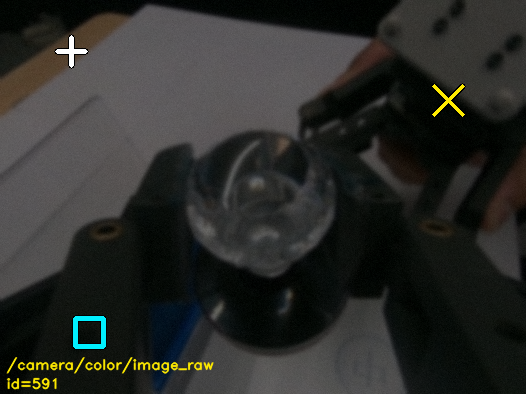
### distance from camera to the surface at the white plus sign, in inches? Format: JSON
{"estimate_in": 19}

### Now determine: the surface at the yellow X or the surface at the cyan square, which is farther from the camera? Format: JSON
{"estimate": "surface at the yellow X"}

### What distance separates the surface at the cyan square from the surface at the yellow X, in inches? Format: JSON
{"estimate_in": 6}

